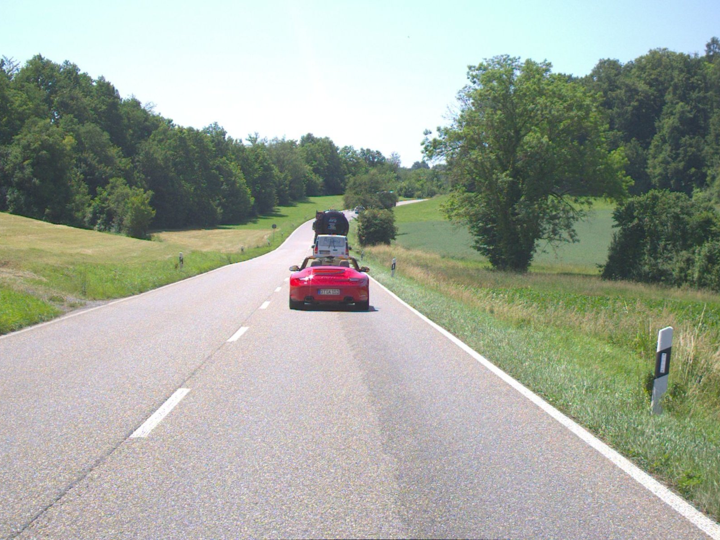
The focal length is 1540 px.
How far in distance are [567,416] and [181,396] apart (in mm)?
3939

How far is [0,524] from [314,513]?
173cm

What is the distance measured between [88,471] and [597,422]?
4.83 m

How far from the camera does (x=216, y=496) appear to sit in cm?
934

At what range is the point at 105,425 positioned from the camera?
12981mm

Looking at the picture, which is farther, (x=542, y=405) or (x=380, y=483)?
(x=542, y=405)

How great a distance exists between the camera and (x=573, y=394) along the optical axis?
1520 cm

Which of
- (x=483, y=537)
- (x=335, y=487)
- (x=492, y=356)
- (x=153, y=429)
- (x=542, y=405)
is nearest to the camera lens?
(x=483, y=537)

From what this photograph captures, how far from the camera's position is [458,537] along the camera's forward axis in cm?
814

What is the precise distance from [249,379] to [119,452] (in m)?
6.03

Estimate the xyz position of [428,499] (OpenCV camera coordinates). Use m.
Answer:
(0.41, 1.37, 9.29)

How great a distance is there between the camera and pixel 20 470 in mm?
10428

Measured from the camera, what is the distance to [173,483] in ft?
32.4

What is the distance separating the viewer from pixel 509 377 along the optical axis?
18.0 metres

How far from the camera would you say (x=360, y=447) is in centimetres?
1166

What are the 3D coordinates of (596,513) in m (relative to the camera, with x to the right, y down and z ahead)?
(1.37, 1.41, 8.97)

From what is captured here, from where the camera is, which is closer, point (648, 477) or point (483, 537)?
point (483, 537)

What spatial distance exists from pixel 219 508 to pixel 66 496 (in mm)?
1091

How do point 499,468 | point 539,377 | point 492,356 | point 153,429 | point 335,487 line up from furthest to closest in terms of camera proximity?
point 492,356 > point 539,377 > point 153,429 > point 499,468 > point 335,487

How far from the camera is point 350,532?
27.0ft

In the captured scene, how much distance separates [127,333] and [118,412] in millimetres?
11505

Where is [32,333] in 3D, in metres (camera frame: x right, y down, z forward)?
(-5.36, 1.03, 25.33)

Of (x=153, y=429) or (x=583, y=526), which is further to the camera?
(x=153, y=429)
